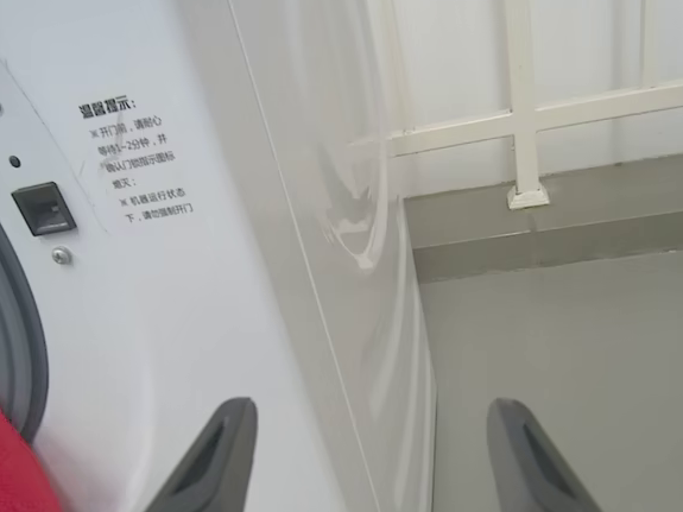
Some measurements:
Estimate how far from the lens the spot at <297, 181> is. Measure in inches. The spot at <297, 181> sits about 11.1 inches away.
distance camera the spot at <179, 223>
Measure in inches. 8.9 inches, roughly.
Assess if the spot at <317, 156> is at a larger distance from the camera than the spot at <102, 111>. Yes
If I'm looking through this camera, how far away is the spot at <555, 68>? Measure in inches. 37.0 inches or so.
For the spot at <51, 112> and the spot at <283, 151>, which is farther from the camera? The spot at <283, 151> sits farther back.
